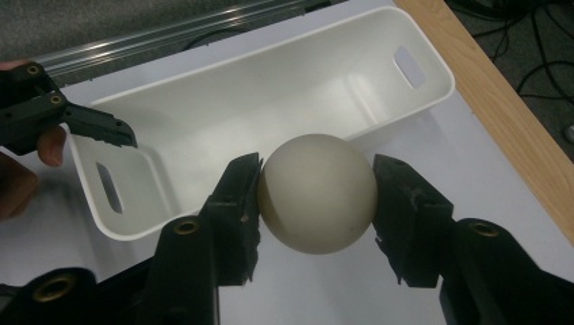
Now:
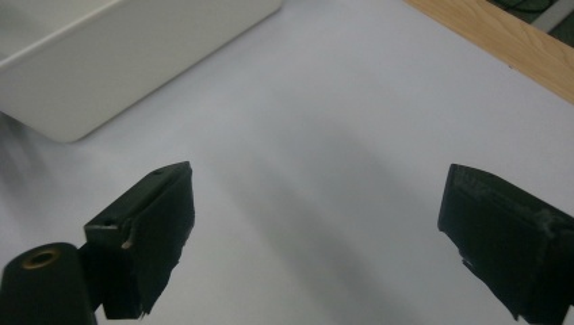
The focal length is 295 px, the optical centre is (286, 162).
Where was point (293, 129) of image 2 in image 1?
[377, 285]
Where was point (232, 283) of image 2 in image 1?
out of view
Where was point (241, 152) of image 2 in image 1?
[325, 297]
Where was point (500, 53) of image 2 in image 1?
out of view
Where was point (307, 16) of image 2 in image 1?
[415, 153]
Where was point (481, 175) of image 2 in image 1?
on the gripper
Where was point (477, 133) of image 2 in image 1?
out of view
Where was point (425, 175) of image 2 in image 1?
out of view
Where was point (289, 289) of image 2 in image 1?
out of view
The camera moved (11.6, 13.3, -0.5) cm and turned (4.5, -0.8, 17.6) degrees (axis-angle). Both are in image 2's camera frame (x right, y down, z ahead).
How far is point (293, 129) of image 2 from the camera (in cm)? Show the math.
Same point in image 1: (377, 285)
Lens distortion: small
Corrected for the turn = (377, 285) rotated by (-4.5, 0.8, -17.6) degrees = (422, 278)
Parallax in y = 278 − 129 = 149 px
Pixels from centre = 278 − 162 = 116 px
Depth = (focal length × move down − pixels from centre × move ahead) / parallax = (295 × 13.3 − 116 × (-0.5)) / 149 = (3923.5 − (-58)) / 149 = 3981.5 / 149 = 26.7 cm
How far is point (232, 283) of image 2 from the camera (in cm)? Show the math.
Same point in image 1: out of view, so can't triangulate
Depth by eye ≈ 21.3 cm
